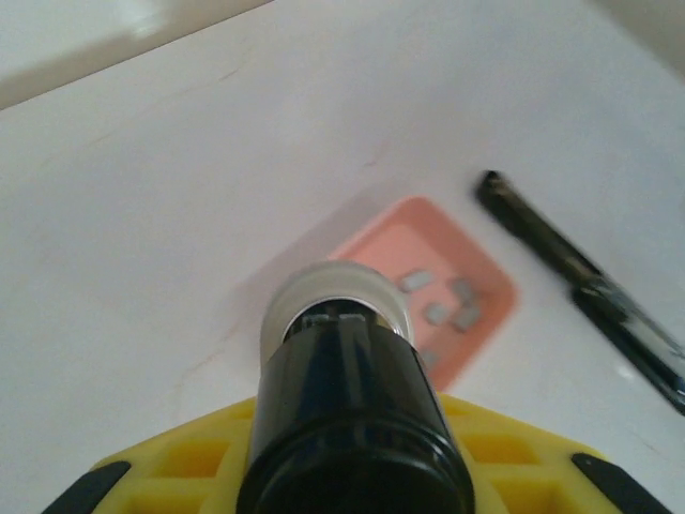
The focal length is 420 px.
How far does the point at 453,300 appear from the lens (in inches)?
14.69

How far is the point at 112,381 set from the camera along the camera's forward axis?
303 millimetres

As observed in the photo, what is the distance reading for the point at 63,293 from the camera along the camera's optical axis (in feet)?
1.047

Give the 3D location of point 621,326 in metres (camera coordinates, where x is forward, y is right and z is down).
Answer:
(0.370, 0.247, 0.062)

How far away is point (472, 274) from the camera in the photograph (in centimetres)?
37.1

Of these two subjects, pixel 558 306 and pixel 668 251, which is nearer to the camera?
pixel 558 306

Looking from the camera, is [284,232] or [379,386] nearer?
[379,386]

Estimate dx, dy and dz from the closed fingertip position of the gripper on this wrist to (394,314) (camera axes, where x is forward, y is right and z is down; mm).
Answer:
(3, 10, -22)

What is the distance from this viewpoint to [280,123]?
41.2cm

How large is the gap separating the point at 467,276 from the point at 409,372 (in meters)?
0.323

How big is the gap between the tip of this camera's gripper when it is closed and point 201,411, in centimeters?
25.0

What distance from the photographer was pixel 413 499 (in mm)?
52

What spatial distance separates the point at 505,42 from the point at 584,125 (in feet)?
0.466

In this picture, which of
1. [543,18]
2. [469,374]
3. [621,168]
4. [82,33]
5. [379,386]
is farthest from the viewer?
[543,18]

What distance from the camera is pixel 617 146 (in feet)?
1.588

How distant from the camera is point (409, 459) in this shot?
0.051 metres

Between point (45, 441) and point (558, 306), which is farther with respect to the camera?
point (558, 306)

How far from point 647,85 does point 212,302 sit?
592 millimetres

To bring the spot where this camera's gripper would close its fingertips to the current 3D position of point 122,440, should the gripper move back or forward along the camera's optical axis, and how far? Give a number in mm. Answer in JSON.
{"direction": "forward", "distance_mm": 197}

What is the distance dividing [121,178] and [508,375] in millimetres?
374

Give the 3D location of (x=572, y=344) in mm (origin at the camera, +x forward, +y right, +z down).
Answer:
(379, 208, 80)

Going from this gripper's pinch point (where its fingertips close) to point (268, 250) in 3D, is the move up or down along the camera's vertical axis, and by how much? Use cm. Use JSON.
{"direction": "up", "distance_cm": 4.0}

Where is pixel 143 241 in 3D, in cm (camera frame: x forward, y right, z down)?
(34.5, -16.4, -1.2)

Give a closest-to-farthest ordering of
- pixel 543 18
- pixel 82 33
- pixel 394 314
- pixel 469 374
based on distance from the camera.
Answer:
pixel 394 314
pixel 469 374
pixel 82 33
pixel 543 18

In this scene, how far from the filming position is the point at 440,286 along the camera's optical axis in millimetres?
376

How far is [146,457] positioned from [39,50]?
43.7 centimetres

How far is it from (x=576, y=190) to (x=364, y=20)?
306mm
